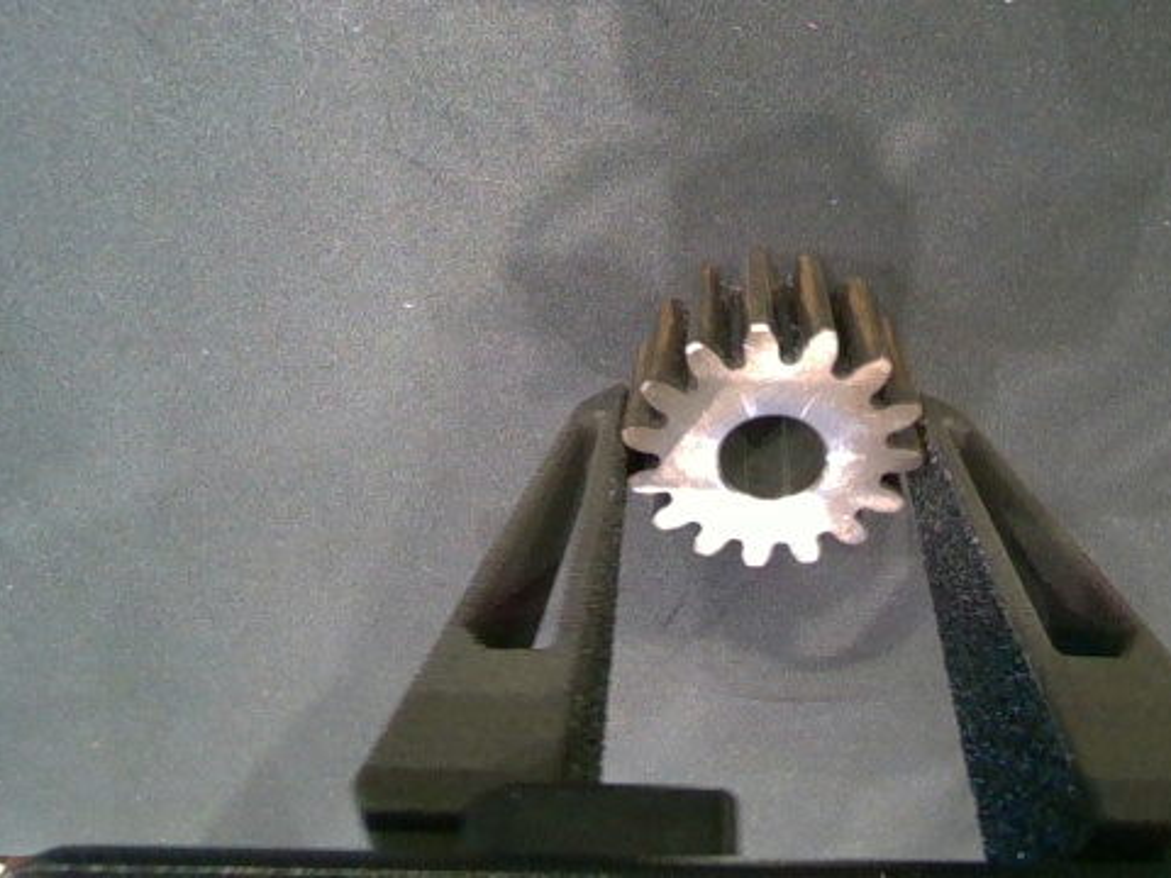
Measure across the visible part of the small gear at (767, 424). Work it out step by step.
True span ≈ 4.4 cm
Edge pixels: (705, 276), (818, 545)
Span in the image = √((818 - 705)² + (545 - 276)²) = 292 px
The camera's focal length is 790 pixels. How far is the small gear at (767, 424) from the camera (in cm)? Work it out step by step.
Distance from the camera = focal length × true span / span in the image = 790 × 4.4 / 292 = 11.9 cm
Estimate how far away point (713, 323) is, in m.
0.109
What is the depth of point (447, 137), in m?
0.109
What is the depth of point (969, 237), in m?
0.116
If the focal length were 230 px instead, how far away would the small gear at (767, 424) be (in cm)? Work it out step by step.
Distance from the camera = focal length × true span / span in the image = 230 × 4.4 / 292 = 3.5 cm
